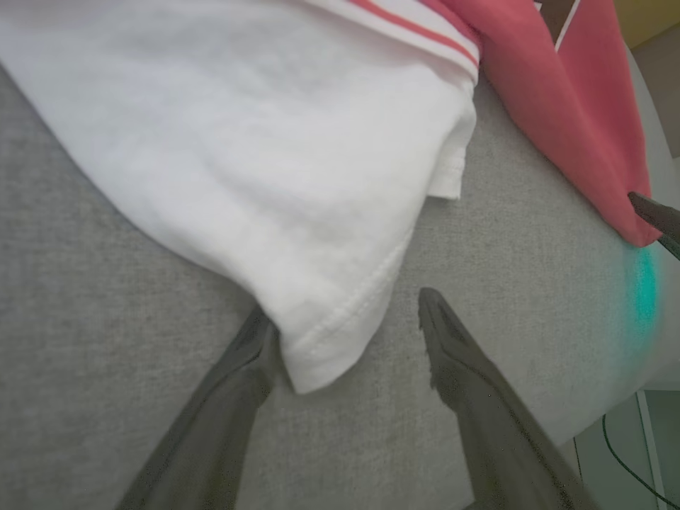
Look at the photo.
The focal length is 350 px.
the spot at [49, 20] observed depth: 7.7 centimeters
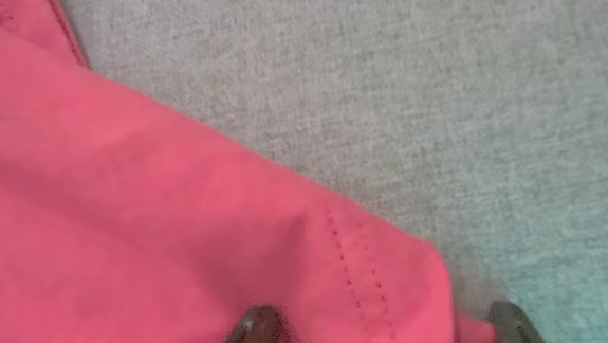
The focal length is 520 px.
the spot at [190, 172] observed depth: 11.4 centimeters
